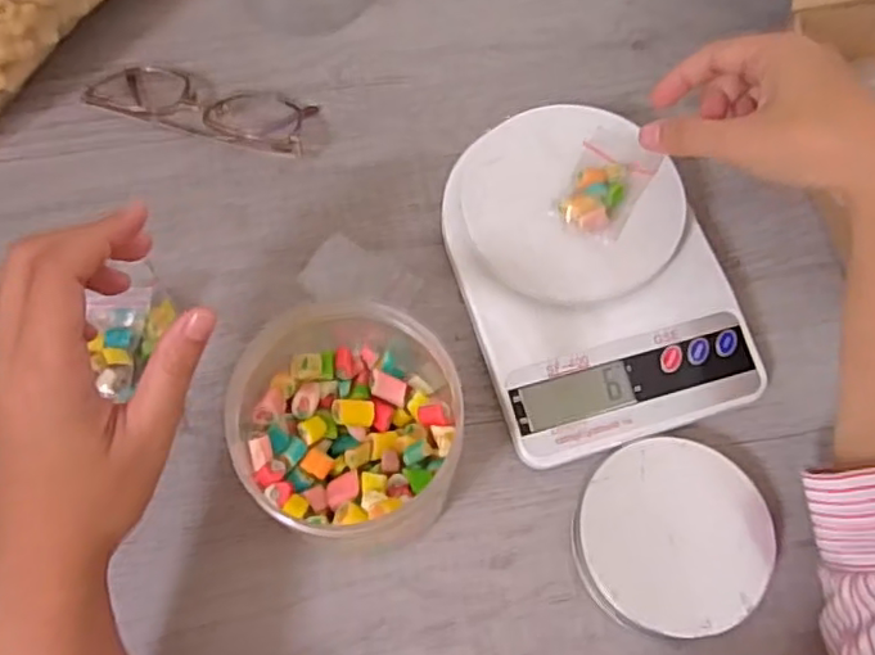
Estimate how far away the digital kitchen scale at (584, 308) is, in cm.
38.6
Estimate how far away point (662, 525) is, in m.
0.340
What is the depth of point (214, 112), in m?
0.430
